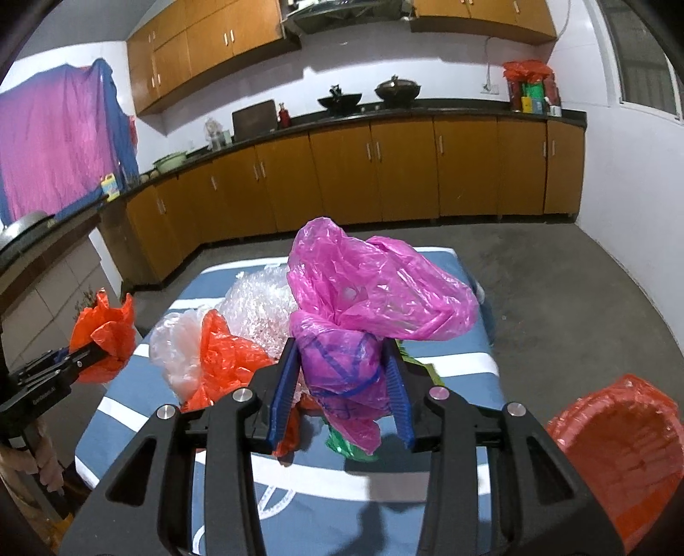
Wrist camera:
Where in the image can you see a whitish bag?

x=175, y=355

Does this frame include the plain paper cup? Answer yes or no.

no

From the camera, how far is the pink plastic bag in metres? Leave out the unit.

0.10

